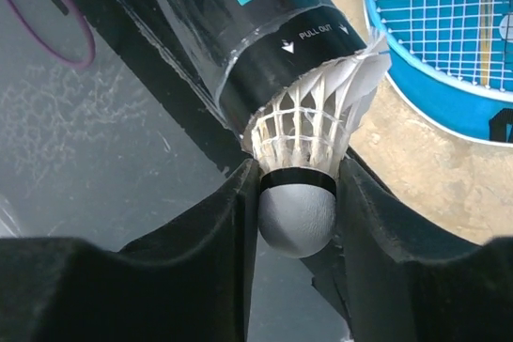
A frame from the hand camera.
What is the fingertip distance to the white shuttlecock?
I estimate 0.016 meters.
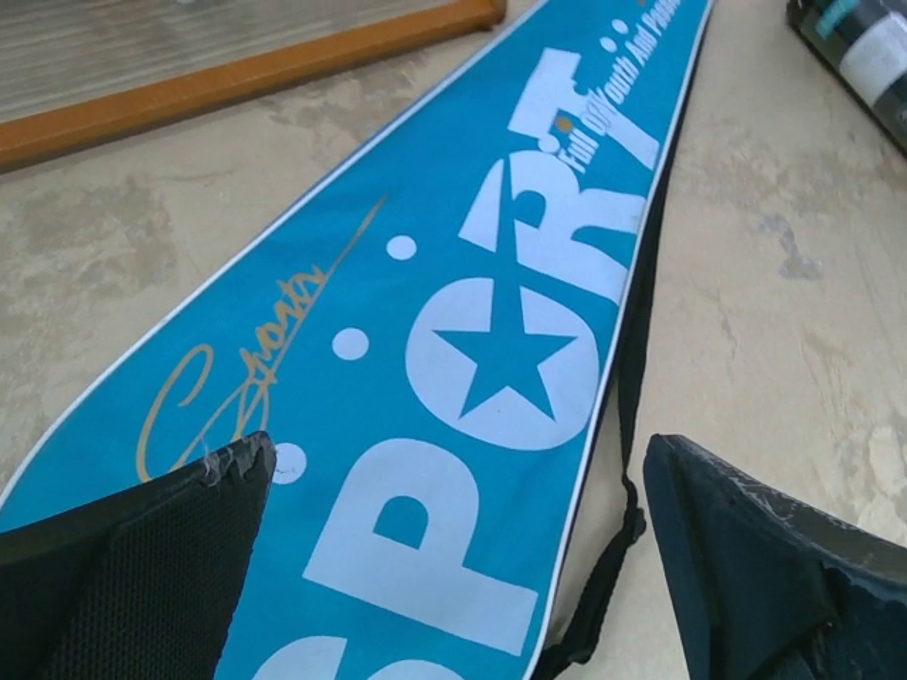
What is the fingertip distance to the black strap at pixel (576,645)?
I estimate 0.177 meters.
